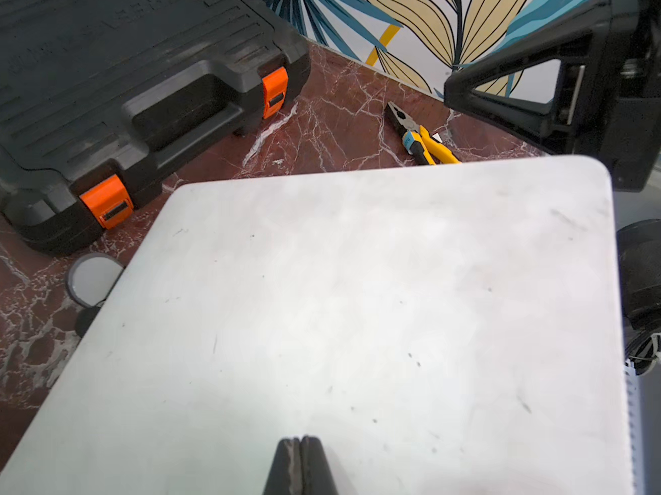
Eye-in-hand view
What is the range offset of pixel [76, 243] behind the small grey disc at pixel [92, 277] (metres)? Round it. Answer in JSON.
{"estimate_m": 0.12}
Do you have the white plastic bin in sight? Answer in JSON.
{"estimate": false}
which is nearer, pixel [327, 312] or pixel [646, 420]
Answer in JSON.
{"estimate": "pixel [327, 312]"}
